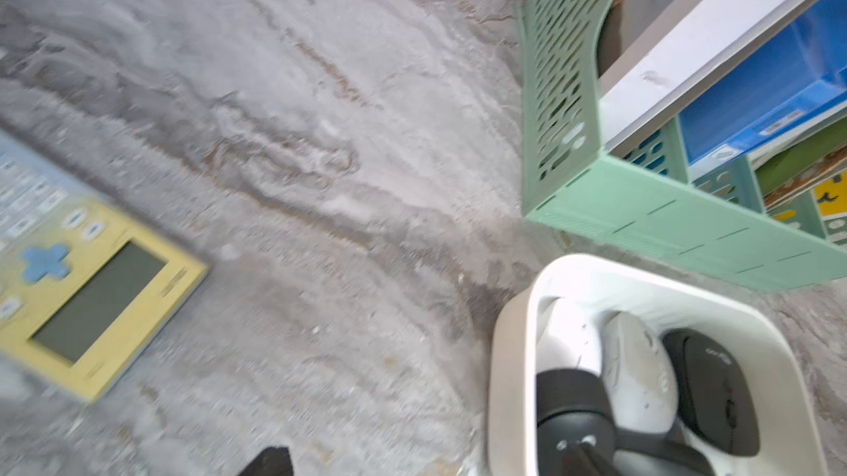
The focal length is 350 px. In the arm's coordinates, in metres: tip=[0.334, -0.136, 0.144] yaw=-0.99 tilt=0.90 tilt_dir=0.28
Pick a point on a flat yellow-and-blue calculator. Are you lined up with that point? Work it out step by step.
Flat yellow-and-blue calculator: at (79, 300)
Going straight down, the gripper lands at: (350, 428)
Error right in the image ≈ -0.141 m
Error up in the image ≈ 0.059 m
Image right, in the arm's axes = (cos(yaw), sin(yaw)) = (cos(-0.99), sin(-0.99)) = (0.549, -0.836)
Image up, in the arm's axes = (-sin(yaw), cos(yaw)) = (0.836, 0.549)
Move = error right × image right + error up × image up = -0.141 × (0.549, -0.836) + 0.059 × (0.836, 0.549) = (-0.028, 0.150) m
Goal = tip + move = (0.334, -0.136) + (-0.028, 0.150) = (0.306, 0.014) m
Distance to move = √((-0.028)² + 0.150²) = 0.153 m
Lined up (within 0.02 m)? 0.153 ≥ 0.02, so no
